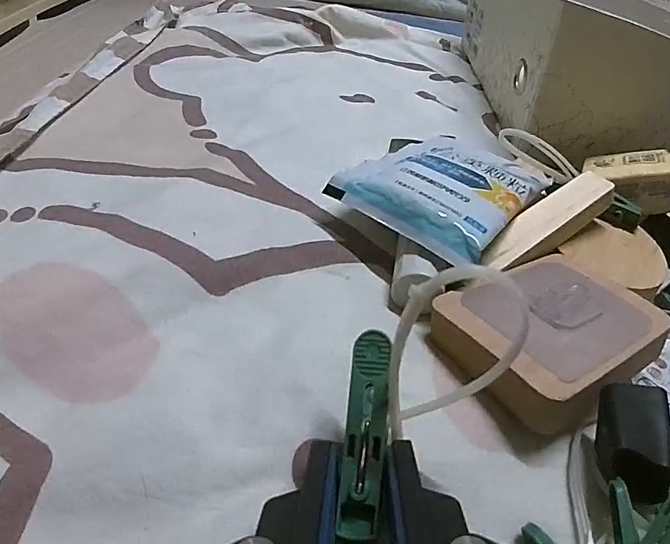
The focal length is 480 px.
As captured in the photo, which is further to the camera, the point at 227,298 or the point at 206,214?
the point at 206,214

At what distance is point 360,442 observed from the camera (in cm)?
11.3

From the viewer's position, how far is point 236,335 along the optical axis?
14.9cm

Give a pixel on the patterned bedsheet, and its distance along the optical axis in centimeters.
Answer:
(73, 301), 14.2 centimeters

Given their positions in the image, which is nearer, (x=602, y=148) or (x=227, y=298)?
(x=227, y=298)

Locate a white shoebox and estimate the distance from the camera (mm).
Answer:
(643,74), 236 mm

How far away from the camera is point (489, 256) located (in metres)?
0.18

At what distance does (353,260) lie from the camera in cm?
18.8

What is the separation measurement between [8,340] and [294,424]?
0.10 m

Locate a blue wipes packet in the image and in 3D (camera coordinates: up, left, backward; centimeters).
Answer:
(440,195), at (3.0, -4.1, -18.3)

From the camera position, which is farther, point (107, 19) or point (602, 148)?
point (107, 19)

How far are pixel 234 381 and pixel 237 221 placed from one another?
2.95 inches

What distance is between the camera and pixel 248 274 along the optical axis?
169 millimetres

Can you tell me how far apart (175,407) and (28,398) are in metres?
0.04

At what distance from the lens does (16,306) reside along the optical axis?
0.13m

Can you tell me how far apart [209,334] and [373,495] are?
7.2 centimetres

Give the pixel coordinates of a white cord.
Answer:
(402, 350)

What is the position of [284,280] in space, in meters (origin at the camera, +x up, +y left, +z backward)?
(-0.003, 0.018, -0.171)

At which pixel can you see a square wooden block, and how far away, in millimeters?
(549, 340), 140 millimeters

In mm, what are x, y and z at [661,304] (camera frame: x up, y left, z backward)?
(-11, -155, -190)

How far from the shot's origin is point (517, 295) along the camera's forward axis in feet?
0.52

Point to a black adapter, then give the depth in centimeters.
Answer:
[635, 434], 11.0 centimeters

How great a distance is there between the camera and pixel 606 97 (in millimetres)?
254
